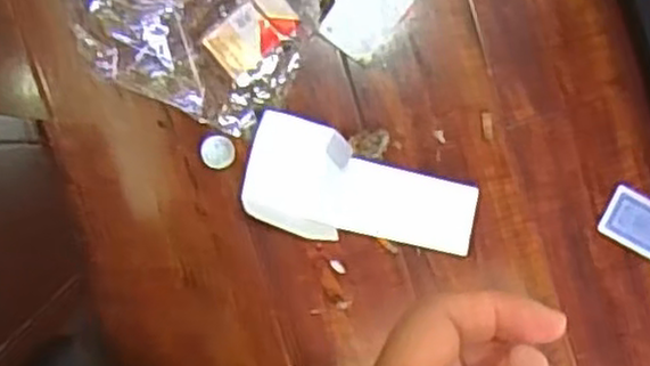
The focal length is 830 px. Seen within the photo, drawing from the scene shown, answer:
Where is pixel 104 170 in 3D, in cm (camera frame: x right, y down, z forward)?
(-21.0, -1.2, 80.2)

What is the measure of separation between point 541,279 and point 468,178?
131mm

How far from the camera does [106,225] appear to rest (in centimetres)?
80.7

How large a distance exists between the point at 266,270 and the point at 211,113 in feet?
0.538

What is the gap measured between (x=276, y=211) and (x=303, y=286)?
83 millimetres

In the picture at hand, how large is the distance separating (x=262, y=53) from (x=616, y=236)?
0.417 m

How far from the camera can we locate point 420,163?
33.30 inches

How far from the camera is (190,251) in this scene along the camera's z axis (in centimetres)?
81.5

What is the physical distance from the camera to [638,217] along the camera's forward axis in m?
0.873

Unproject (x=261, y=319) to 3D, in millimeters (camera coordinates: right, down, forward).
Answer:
(-63, 136, 828)

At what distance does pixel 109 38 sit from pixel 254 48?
13.2 centimetres

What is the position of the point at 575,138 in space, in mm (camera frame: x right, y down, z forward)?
(263, -47, 865)

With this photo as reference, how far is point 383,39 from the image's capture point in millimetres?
836

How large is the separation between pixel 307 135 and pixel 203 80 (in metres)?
0.112

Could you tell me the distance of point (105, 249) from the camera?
811 millimetres

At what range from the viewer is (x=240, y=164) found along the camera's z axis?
81.6 cm

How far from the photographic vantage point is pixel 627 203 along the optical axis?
0.872 metres

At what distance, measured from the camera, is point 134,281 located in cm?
81.2
